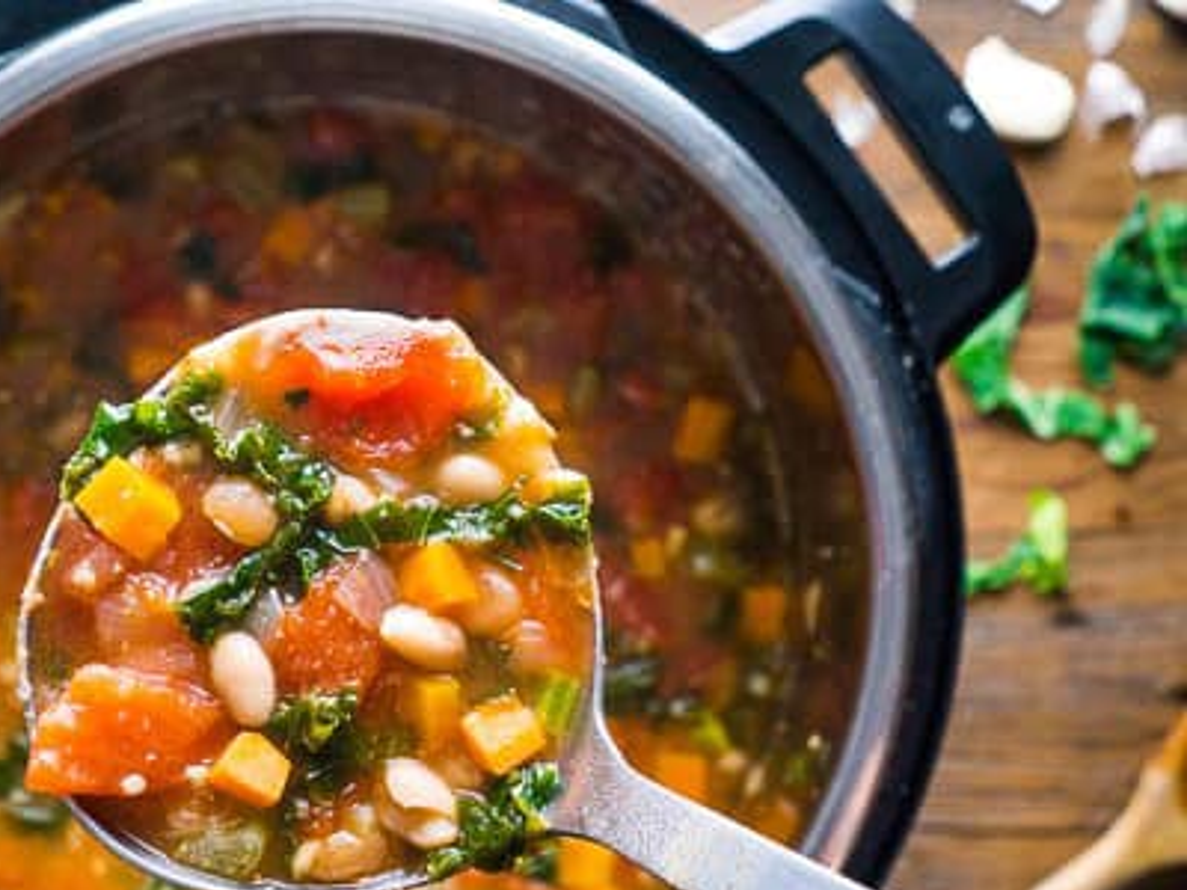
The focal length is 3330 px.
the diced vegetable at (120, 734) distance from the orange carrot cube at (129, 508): 3.6 centimeters
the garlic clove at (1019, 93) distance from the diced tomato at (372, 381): 18.6 centimeters
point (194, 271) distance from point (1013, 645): 17.6 centimeters
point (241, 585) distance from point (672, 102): 12.1 centimeters
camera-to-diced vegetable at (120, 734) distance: 52.5 centimeters
